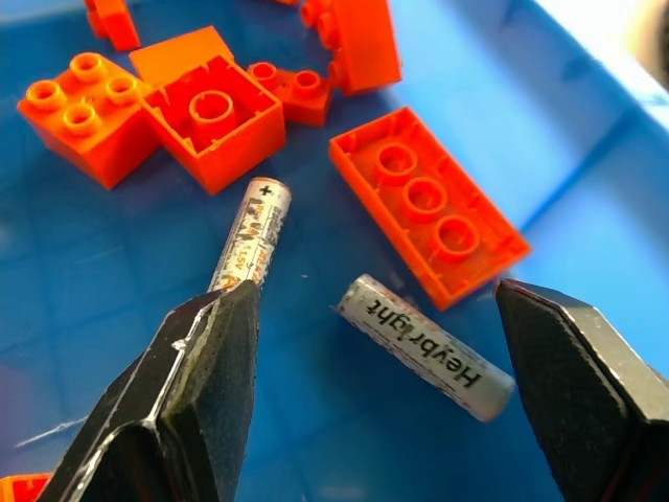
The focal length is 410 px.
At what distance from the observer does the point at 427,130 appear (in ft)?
0.41

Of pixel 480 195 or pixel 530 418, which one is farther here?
pixel 480 195

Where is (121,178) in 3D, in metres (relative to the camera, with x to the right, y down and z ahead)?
(-0.067, -0.024, 0.133)

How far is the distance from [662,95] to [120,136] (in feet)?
0.46

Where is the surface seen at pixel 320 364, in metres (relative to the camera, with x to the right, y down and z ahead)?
(-0.002, 0.030, 0.108)

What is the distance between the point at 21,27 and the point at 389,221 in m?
0.17

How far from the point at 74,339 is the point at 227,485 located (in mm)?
66

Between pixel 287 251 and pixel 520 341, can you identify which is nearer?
pixel 520 341

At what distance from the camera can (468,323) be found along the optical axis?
0.11 meters

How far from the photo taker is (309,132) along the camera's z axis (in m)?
0.14

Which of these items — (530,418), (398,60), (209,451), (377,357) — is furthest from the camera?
(398,60)

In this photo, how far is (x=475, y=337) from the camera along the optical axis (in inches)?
4.43

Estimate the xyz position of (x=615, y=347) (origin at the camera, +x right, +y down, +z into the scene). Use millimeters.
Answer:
(46, 16, 65)

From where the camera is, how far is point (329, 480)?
0.314 ft

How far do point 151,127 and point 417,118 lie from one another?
0.08 meters

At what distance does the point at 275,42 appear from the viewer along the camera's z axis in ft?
0.54

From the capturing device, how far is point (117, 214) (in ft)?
0.42

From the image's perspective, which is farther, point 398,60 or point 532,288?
point 398,60

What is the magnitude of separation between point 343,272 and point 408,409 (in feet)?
0.13

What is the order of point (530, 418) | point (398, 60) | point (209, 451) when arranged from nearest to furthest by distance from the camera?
point (209, 451)
point (530, 418)
point (398, 60)

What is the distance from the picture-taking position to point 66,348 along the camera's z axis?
4.27 inches

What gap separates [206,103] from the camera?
127mm

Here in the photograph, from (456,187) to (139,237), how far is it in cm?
9.6
